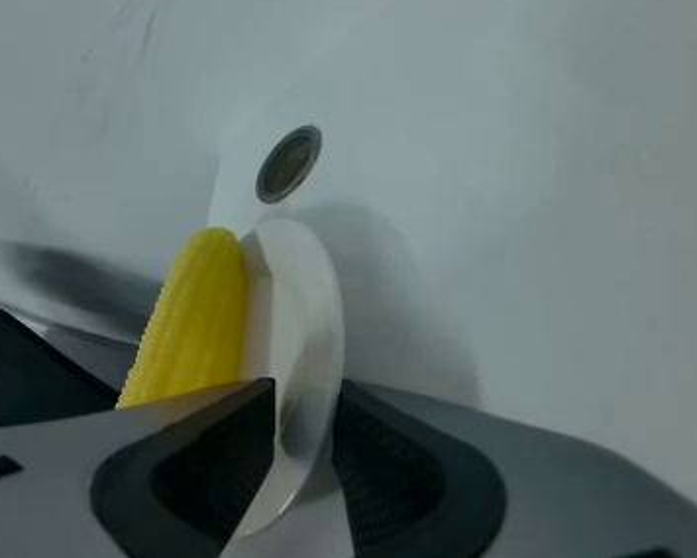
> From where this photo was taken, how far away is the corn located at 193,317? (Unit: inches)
5.0 inches
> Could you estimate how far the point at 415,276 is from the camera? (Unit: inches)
4.7 inches
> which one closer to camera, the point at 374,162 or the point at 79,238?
the point at 374,162
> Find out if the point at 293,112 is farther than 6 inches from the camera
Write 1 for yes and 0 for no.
1
